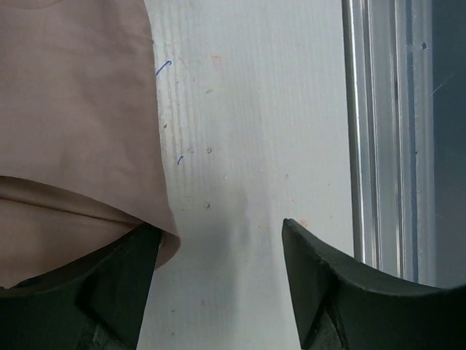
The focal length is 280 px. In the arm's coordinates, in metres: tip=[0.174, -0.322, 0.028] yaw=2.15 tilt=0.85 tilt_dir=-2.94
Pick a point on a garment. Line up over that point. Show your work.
Garment: at (83, 178)
Going straight down, the gripper lands at: (210, 217)
Gap right in the image ≈ -0.065 m
Gap up in the image ≈ 0.026 m
Image right, in the arm's axes = (cos(yaw), sin(yaw)) = (cos(2.15), sin(2.15)) = (-0.547, 0.837)
Image up, in the arm's axes = (-sin(yaw), cos(yaw)) = (-0.837, -0.547)
Move = gap right × image right + gap up × image up = -0.065 × (-0.547, 0.837) + 0.026 × (-0.837, -0.547) = (0.014, -0.069) m
Target = tip + move = (0.174, -0.322) + (0.014, -0.069) = (0.188, -0.391) m
Length of the move = √(0.014² + (-0.069)²) = 0.070 m
Lined up before moving (within 0.02 m)? 0.070 ≥ 0.02, so no
